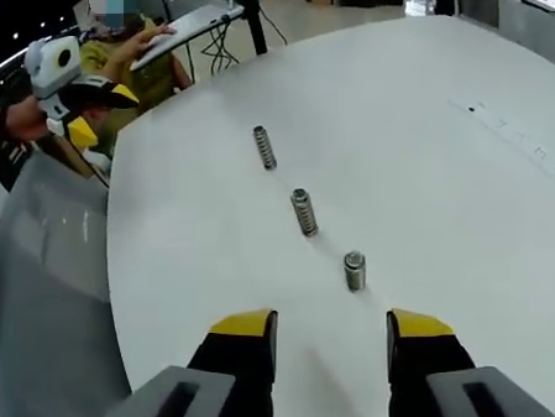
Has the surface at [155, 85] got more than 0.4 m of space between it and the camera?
yes

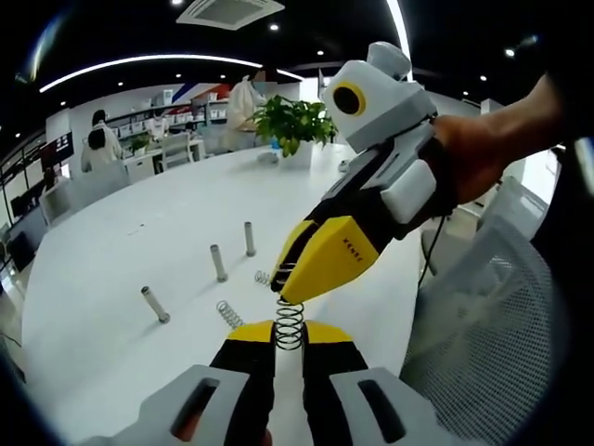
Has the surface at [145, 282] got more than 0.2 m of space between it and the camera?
yes

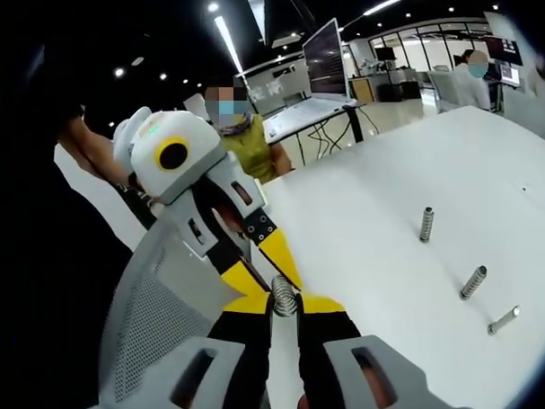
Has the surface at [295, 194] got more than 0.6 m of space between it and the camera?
no

